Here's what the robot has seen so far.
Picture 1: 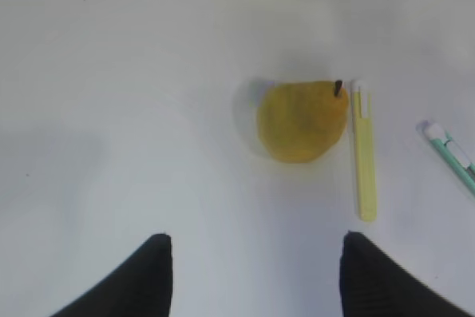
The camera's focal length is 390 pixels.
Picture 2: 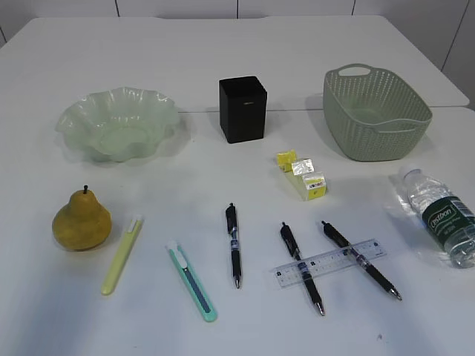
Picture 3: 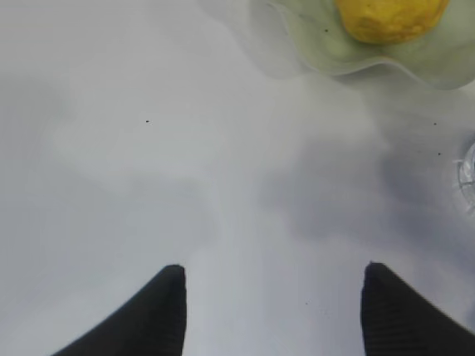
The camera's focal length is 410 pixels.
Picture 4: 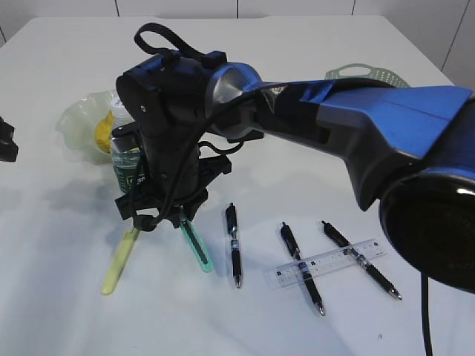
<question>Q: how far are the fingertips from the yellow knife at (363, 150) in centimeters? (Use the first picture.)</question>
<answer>26.2 cm</answer>
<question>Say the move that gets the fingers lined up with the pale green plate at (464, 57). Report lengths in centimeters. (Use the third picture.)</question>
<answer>11.7 cm to the right; 5.6 cm up</answer>
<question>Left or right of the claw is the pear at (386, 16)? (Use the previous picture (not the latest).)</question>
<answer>right</answer>
